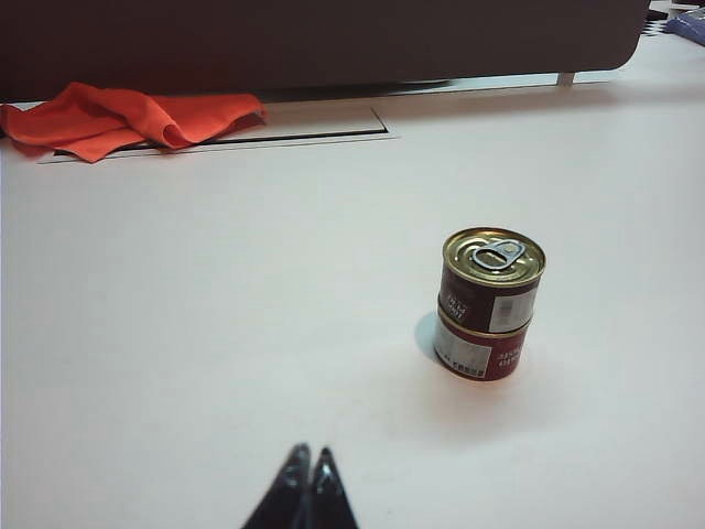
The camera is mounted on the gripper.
1. How far does the arm still need to advance before the fingertips are even with the red base can at (476, 355)? (in centimetres) Tell me briefly.
Close to 15.8 cm.
2. I need to line up with the red base can at (476, 355). How far sideways? (in centimetres) Reply in plain English.
7.2 cm right to line up with the red base can at (476, 355).
